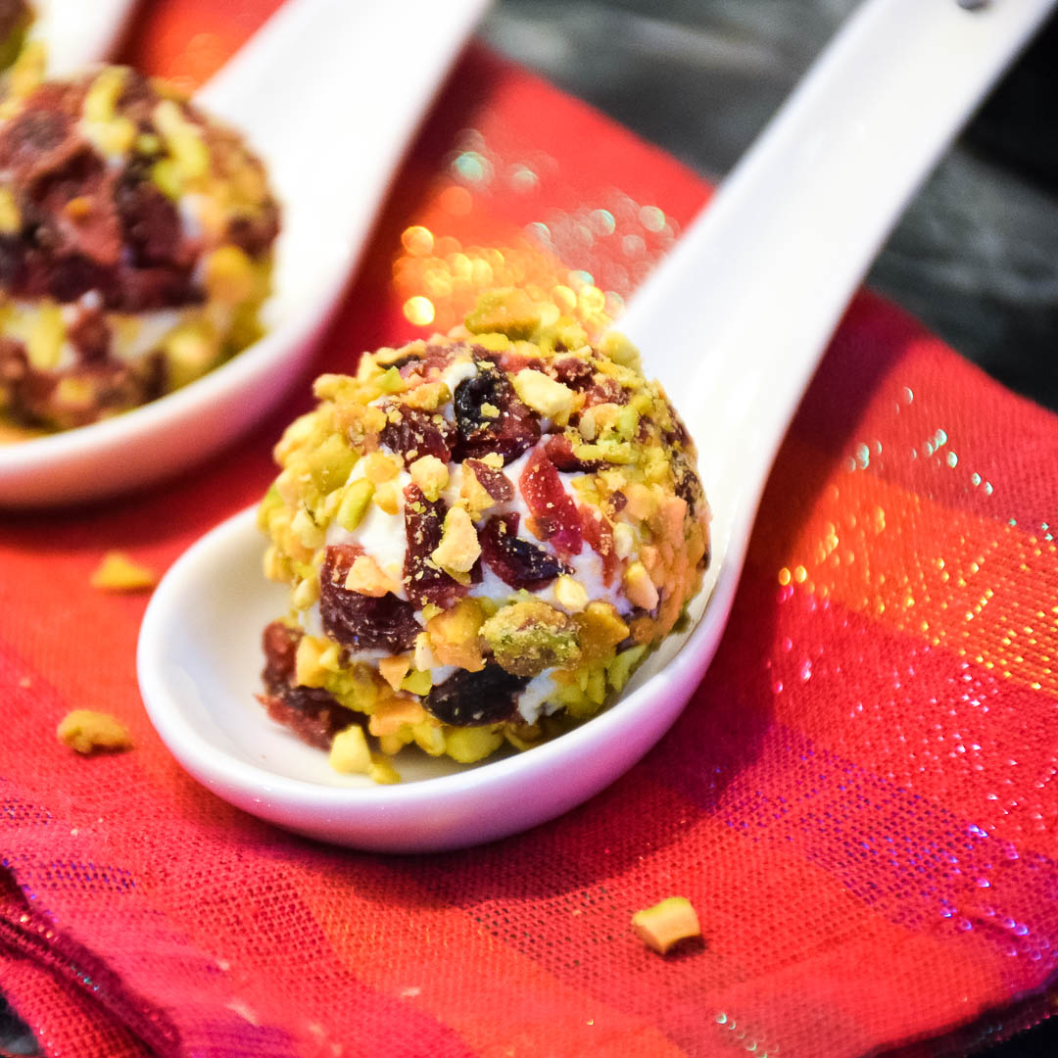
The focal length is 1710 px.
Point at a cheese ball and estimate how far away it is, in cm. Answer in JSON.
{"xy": [475, 537], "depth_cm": 11.4}
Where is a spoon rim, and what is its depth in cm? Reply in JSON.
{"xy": [411, 789], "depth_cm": 11.7}
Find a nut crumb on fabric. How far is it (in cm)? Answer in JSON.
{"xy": [92, 731], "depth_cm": 13.0}
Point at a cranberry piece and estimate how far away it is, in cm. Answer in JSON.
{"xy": [295, 698], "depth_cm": 12.7}
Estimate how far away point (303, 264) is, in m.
0.172
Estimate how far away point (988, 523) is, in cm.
13.5
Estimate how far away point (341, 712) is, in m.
0.127
